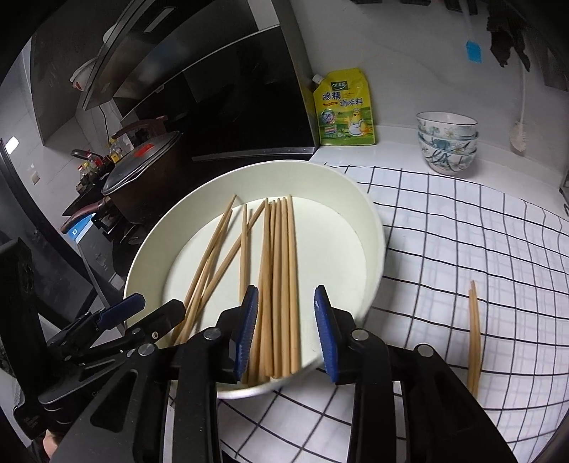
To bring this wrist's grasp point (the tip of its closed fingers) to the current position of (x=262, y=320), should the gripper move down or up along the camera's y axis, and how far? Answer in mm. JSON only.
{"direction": "down", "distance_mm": 37}

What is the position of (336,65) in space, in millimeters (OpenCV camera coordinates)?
(110, -377, 343)

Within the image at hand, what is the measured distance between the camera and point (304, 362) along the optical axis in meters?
0.167

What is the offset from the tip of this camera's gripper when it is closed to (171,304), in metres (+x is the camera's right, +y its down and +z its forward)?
(-0.085, 0.009, 0.011)

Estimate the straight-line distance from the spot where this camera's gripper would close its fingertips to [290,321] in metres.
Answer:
0.071

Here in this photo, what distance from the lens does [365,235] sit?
0.213m

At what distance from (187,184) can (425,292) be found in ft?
1.314

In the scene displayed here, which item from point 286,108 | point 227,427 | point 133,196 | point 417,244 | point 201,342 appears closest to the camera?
point 201,342

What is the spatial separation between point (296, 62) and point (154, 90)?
1.634ft

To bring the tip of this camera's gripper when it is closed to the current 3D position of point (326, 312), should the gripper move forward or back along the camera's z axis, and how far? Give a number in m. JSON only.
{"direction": "back", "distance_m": 0.034}

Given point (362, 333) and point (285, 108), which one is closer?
point (362, 333)

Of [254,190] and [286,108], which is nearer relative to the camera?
[254,190]

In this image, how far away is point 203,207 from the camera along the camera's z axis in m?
0.320

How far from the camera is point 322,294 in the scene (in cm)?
11.1

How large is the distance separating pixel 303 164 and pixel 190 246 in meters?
0.203

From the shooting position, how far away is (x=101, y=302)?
334 mm

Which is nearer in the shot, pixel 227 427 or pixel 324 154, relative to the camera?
pixel 227 427

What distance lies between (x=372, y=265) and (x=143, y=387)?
173mm

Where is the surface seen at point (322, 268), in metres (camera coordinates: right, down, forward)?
(0.039, 0.027, 0.227)

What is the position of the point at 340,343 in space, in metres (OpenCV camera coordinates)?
(0.021, 0.038, 0.076)

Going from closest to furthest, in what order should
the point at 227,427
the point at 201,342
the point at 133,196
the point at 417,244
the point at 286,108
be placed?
the point at 201,342 < the point at 227,427 < the point at 417,244 < the point at 133,196 < the point at 286,108

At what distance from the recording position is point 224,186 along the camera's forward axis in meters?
0.317

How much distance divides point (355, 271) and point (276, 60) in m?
0.409

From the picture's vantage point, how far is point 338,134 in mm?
432

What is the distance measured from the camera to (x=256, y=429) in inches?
5.81

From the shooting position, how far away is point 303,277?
22.6 centimetres

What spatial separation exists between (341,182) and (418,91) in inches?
12.62
